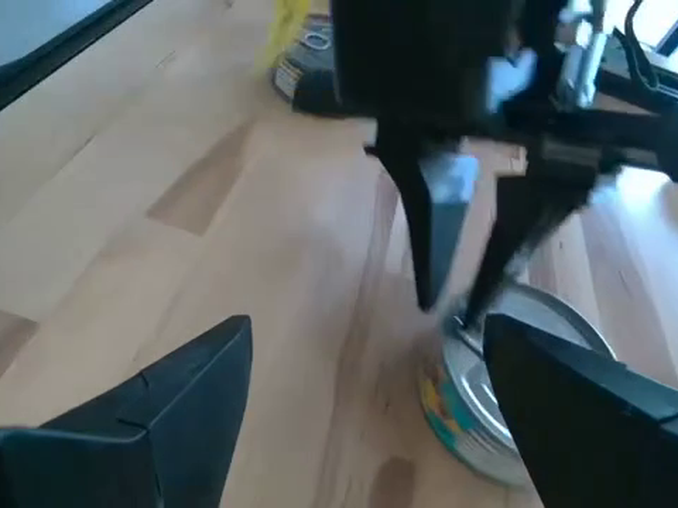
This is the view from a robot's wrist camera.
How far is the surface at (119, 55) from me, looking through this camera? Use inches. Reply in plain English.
From the lens, the surface at (119, 55) is about 12.0 in away.
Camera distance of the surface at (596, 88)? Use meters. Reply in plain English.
The surface at (596, 88) has a depth from the camera of 0.475 m.
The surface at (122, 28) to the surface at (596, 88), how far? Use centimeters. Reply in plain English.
The vector from the surface at (122, 28) to the surface at (596, 88) has a length of 44.6 cm.
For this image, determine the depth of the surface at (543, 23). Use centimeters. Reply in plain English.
The distance between the lens and the surface at (543, 23) is 15.5 cm.
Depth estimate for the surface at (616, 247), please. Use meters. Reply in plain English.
The z-distance from the camera to the surface at (616, 247) is 0.316 m.
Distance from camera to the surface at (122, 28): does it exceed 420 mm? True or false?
false
